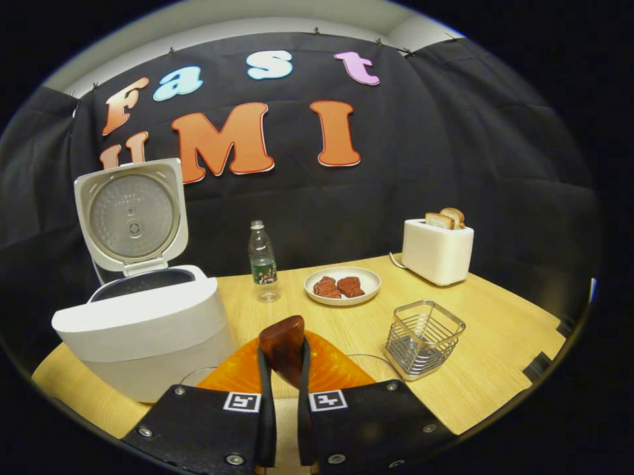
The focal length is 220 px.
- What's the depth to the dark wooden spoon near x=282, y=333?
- About 4.1 in
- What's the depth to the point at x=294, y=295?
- About 20.6 in
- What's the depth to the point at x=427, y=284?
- About 19.8 in
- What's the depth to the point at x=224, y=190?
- About 25.2 in
